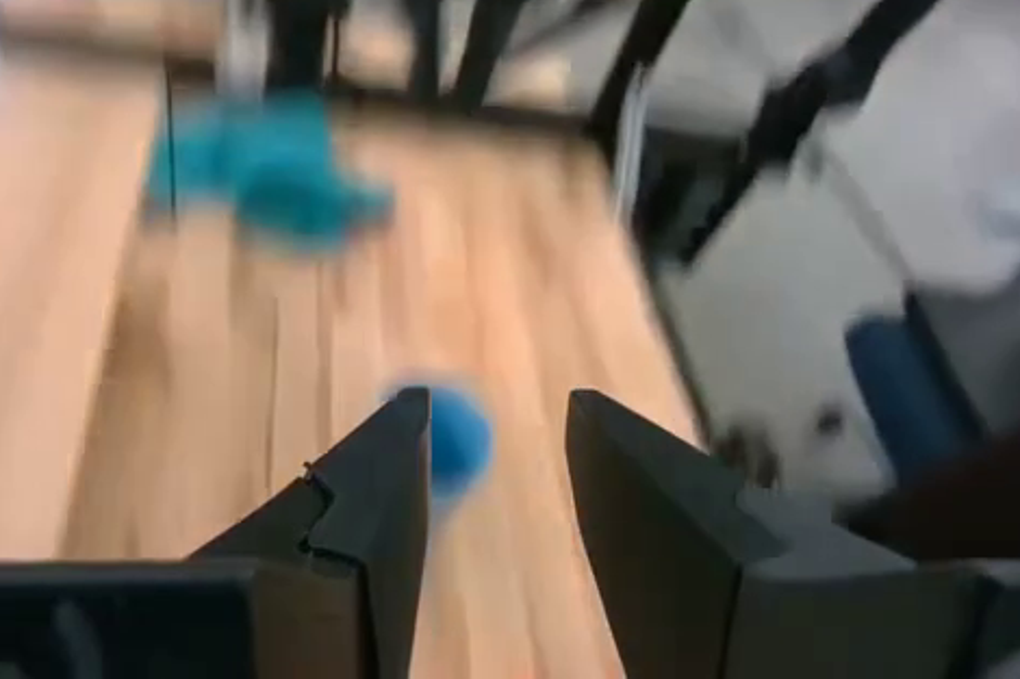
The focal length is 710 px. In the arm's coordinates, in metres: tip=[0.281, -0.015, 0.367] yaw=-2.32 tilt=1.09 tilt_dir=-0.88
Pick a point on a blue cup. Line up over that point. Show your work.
Blue cup: at (454, 437)
Going straight down, the gripper lands: below the image
Offset right in the image ≈ 0.067 m
Offset up in the image ≈ 0.162 m
Image right, in the arm's axes = (cos(yaw), sin(yaw)) = (cos(-2.32), sin(-2.32)) = (-0.681, -0.732)
Image up, in the arm's axes = (-sin(yaw), cos(yaw)) = (0.732, -0.681)
Move = offset right × image right + offset up × image up = 0.067 × (-0.681, -0.732) + 0.162 × (0.732, -0.681) = (0.073, -0.159) m
Goal = tip + move = (0.281, -0.015) + (0.073, -0.159) = (0.354, -0.174) m
Length of the move = √(0.073² + (-0.159)²) = 0.175 m
Lined up before moving (within 0.02 m)? 0.175 ≥ 0.02, so no
